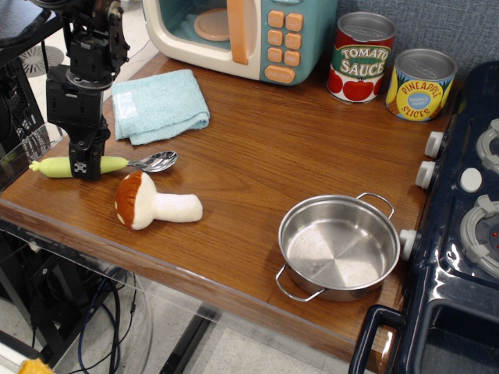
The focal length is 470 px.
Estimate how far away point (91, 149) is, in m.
0.447
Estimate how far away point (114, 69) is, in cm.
42.4
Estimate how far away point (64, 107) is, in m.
0.432
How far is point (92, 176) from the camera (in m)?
0.477
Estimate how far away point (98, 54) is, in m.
0.405
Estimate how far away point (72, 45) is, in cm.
40.4
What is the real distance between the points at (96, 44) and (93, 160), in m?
0.111
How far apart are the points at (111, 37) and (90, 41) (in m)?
0.023
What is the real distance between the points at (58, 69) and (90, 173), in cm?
10.4
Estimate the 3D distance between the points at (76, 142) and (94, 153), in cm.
3.0
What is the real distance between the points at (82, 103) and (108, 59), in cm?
4.7
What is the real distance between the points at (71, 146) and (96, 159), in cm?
2.6
